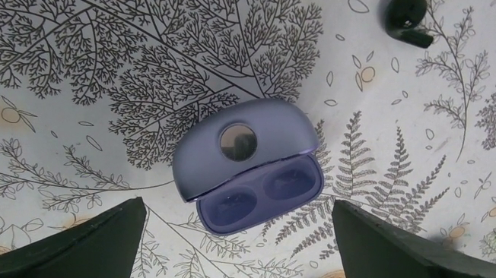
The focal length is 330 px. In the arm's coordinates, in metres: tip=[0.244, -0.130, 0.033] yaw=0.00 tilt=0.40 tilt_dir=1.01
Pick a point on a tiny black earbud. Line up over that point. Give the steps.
Tiny black earbud: at (407, 5)
Spot straight below the gripper: (235, 200)
Error right in the image ≈ 0.073 m
Error up in the image ≈ 0.081 m
Image right, in the arm's axes = (cos(yaw), sin(yaw)) = (cos(0.00), sin(0.00)) = (1.000, 0.000)
Image up, in the arm's axes = (-sin(yaw), cos(yaw)) = (0.000, 1.000)
Move = error right · image right + error up · image up = 0.073 · (1.000, 0.000) + 0.081 · (0.000, 1.000) = (0.073, 0.081) m
Goal = tip + move = (0.244, -0.130) + (0.073, 0.081) = (0.317, -0.049) m
Distance to move = √(0.073² + 0.081²) = 0.109 m
Lined up already (within 0.02 m)? 0.109 ≥ 0.02, so no
